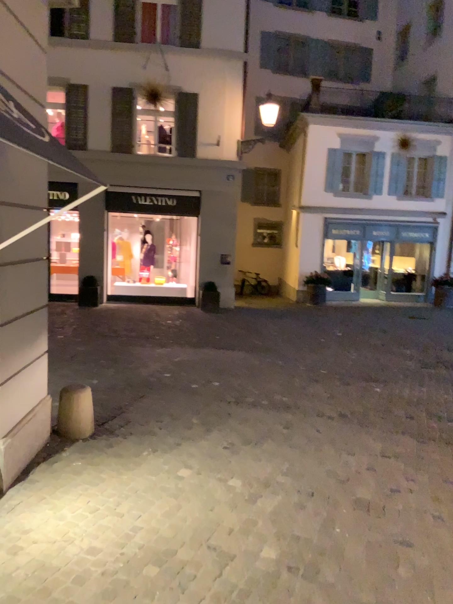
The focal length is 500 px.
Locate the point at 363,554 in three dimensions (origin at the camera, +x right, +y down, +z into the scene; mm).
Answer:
(797, 1499, 2902)

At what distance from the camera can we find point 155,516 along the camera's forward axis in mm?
3172

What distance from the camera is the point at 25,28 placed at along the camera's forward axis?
3.54 meters

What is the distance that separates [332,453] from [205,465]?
1150 millimetres

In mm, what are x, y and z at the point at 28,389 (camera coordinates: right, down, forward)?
(-1505, 717, 3828)

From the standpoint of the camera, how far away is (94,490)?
345 cm

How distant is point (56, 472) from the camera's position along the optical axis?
3.70m

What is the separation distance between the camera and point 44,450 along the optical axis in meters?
4.05

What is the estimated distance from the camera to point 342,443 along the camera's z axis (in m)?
4.57

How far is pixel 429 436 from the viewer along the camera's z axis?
484 cm

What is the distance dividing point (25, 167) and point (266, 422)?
3159 millimetres

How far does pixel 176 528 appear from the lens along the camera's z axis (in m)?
3.05

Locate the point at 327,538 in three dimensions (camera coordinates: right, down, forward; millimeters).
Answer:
(622, 1473, 3047)

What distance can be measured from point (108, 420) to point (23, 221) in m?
2.09

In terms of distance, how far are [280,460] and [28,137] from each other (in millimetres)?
3153

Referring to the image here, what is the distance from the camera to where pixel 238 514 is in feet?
10.7

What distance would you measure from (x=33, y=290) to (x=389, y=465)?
3226 millimetres
